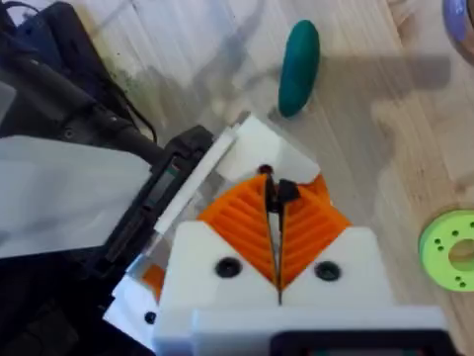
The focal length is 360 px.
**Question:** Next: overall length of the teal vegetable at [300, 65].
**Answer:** 89 mm.

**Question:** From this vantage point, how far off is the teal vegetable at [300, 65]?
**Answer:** 335 mm.

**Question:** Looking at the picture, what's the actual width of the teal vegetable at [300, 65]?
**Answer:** 33 mm.

